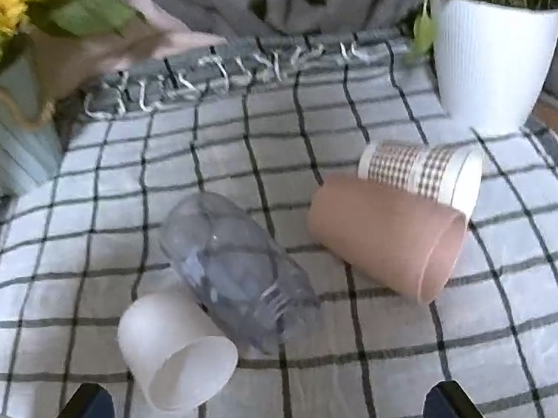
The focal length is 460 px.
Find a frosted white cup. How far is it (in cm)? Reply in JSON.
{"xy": [177, 355], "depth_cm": 26.6}
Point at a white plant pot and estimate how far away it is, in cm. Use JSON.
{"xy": [492, 52], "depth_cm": 35.0}
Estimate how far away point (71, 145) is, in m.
0.546
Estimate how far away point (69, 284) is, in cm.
39.7
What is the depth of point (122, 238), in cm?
42.2
